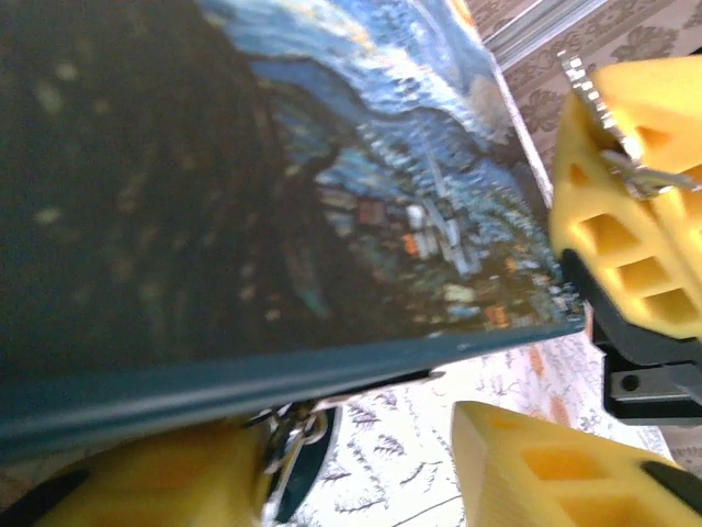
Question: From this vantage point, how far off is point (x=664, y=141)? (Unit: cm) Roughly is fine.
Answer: Estimated at 8 cm.

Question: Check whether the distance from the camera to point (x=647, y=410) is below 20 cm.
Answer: Yes.

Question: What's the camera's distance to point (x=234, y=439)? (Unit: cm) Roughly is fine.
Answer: I'd say 7 cm.

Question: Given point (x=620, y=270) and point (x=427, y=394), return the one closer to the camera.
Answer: Point (x=620, y=270).

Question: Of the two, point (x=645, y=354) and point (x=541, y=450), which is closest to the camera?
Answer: The closer one is point (x=541, y=450).

